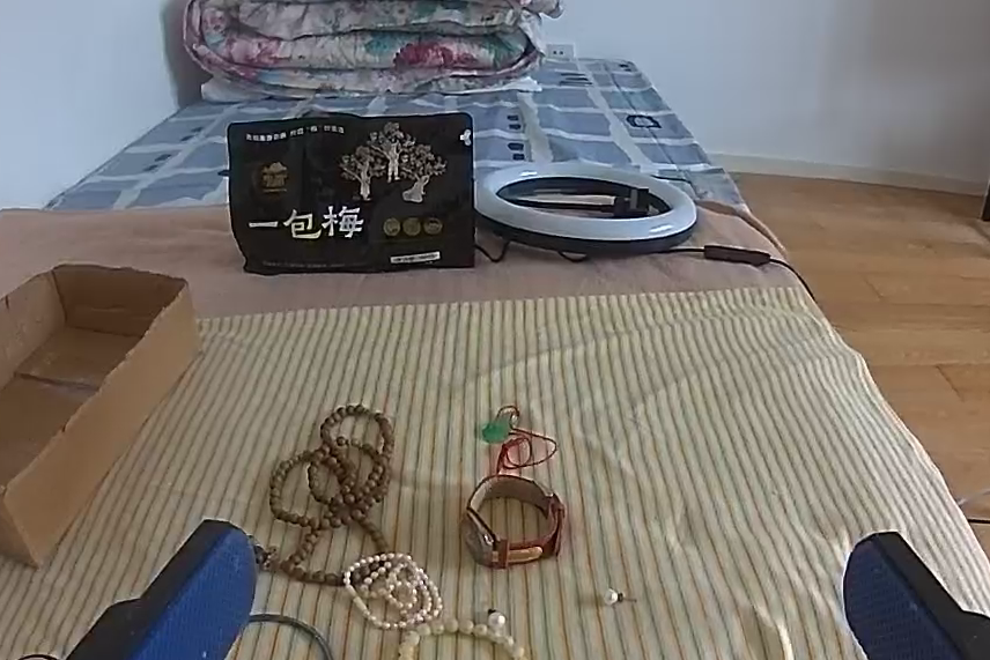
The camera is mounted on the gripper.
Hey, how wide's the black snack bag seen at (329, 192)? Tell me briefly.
5.8 inches
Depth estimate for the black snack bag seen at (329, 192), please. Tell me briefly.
The black snack bag seen at (329, 192) sits about 25.2 inches away.
